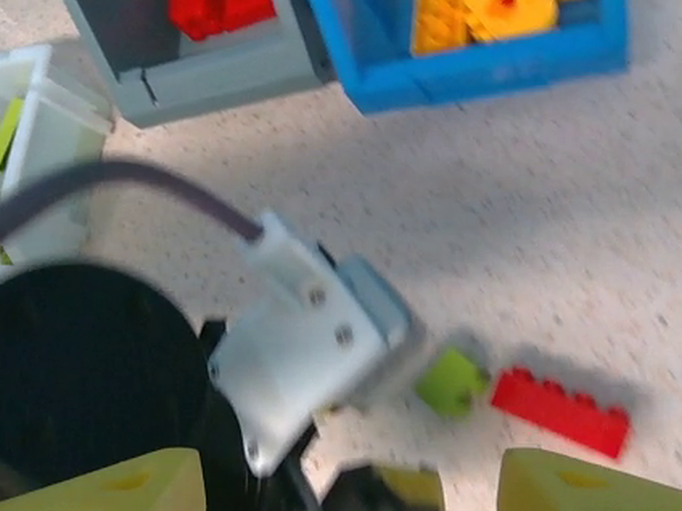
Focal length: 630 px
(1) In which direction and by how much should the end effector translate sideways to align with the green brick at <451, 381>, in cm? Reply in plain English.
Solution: About 5.4 centimetres to the right.
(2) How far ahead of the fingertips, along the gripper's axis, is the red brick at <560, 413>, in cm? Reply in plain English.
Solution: Roughly 16.2 centimetres.
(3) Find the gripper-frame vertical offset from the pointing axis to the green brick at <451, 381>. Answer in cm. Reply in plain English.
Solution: Move 13.2 centimetres down.
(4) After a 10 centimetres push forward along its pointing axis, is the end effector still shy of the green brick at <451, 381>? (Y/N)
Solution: Y
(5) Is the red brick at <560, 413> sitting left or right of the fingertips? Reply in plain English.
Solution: My answer: right.
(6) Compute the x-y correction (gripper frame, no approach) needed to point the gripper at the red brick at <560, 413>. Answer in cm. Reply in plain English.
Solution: You'd move 10.2 centimetres to the right and 13.0 centimetres down.
